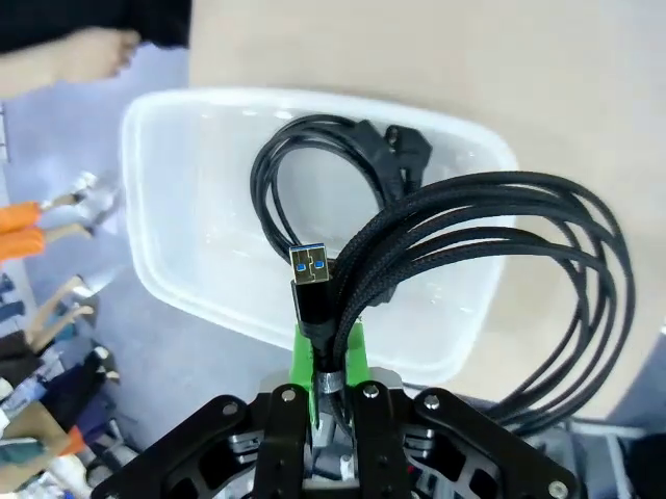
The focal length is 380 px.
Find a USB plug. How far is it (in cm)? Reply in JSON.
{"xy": [310, 272], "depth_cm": 12.4}
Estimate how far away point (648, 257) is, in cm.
29.6
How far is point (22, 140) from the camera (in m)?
1.861
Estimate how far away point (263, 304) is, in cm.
37.7
